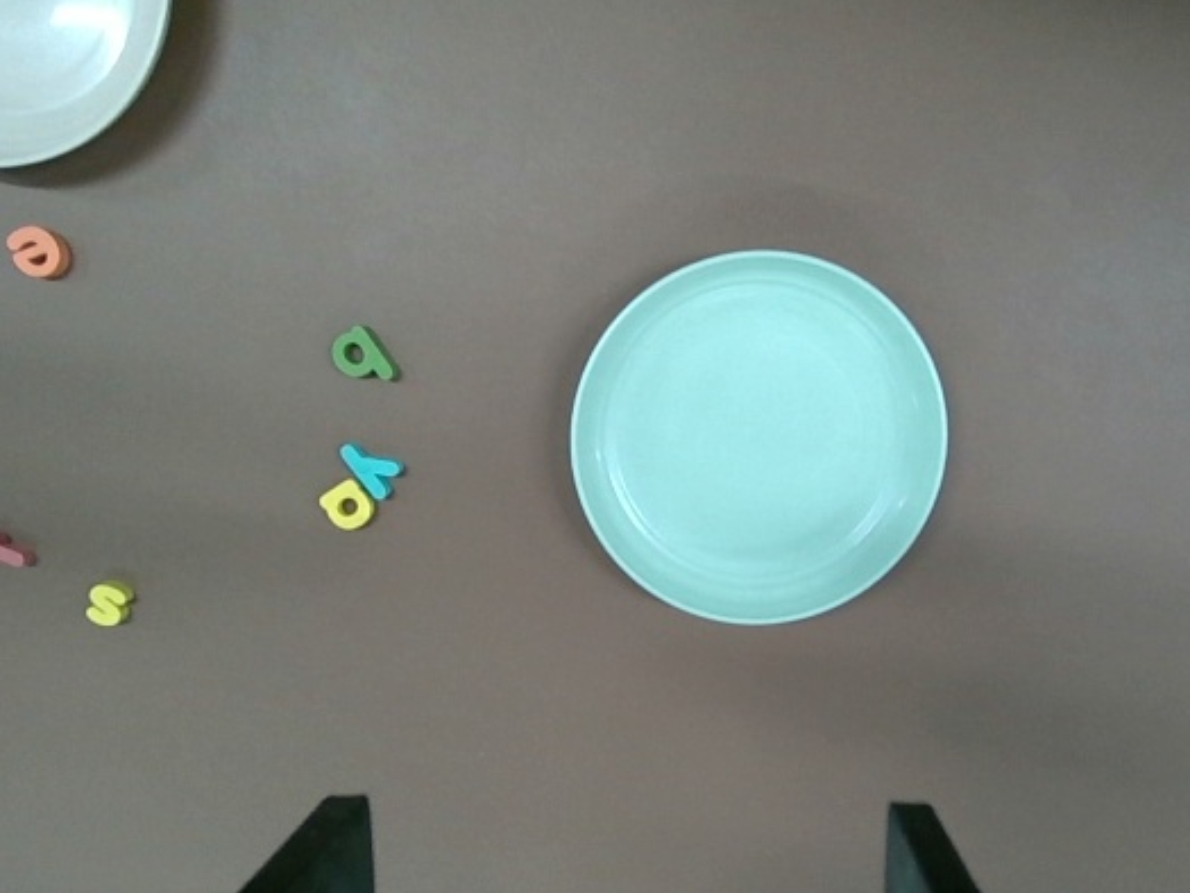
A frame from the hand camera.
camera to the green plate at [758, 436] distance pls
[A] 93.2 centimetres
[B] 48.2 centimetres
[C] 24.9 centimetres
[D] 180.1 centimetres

B

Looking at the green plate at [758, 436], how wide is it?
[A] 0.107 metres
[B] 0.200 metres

B

